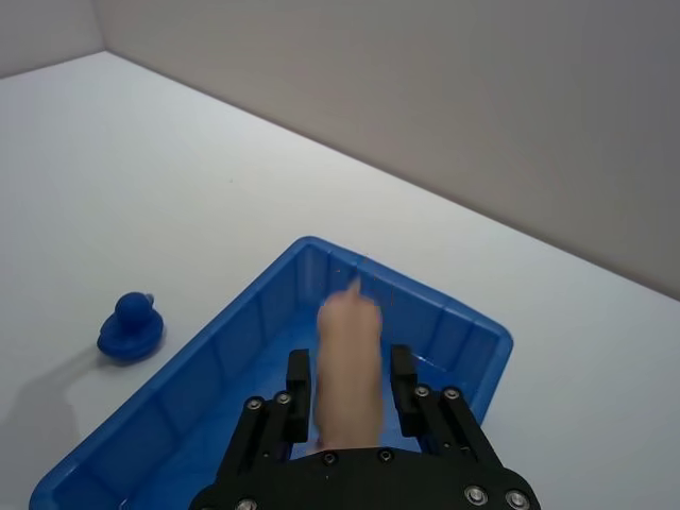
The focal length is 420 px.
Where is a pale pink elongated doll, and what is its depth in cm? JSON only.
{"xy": [349, 324], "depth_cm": 17.2}
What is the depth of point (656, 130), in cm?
35.0
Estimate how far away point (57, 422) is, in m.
0.299
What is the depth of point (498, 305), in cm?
39.6
